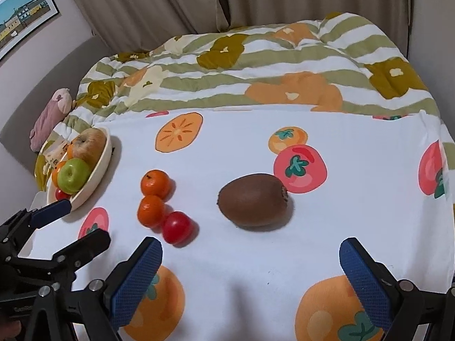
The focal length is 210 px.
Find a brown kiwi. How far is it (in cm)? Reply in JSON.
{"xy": [254, 199], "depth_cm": 18.2}
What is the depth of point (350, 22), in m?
0.644
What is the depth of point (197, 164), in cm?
26.6
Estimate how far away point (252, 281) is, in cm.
17.5
